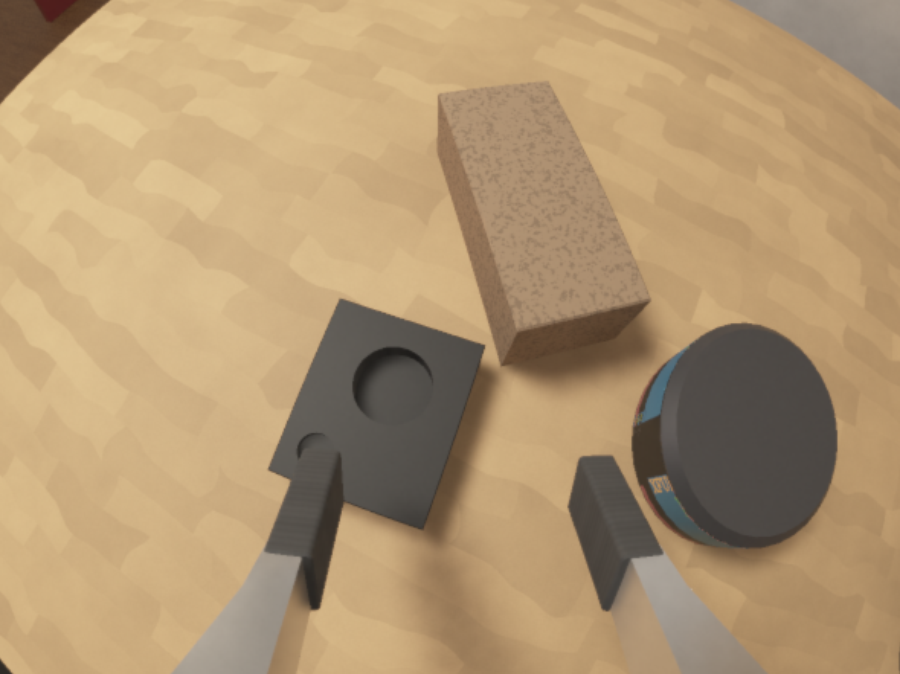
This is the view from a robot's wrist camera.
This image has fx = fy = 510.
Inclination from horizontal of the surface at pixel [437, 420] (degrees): 0
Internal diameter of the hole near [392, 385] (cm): 2.8
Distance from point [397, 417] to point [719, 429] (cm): 11.4
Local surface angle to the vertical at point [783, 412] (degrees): 90
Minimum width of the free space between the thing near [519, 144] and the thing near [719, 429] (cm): 2.2
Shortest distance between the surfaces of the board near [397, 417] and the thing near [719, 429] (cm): 6.5
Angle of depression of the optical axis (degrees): 70
